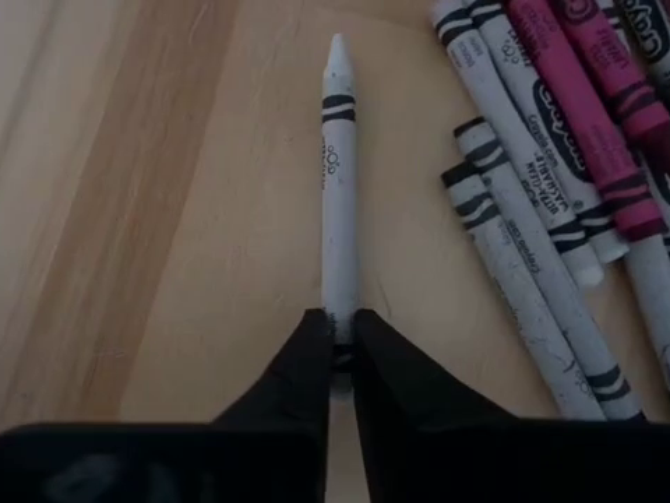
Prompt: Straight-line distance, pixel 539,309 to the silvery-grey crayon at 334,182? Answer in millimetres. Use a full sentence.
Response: The direct distance between pixel 539,309 and the silvery-grey crayon at 334,182 works out to 56 millimetres.

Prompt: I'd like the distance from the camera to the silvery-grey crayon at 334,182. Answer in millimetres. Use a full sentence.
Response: The camera depth at the silvery-grey crayon at 334,182 is 109 millimetres.

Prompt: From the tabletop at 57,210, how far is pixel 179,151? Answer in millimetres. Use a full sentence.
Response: The distance of the tabletop at 57,210 from pixel 179,151 is about 33 millimetres.

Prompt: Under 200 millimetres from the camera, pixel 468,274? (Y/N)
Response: Y

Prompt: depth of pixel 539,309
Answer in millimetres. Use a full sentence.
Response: Pixel 539,309 appears at a camera distance of 108 millimetres.

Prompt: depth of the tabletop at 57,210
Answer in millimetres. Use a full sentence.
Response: The tabletop at 57,210 is at a depth of 105 millimetres.

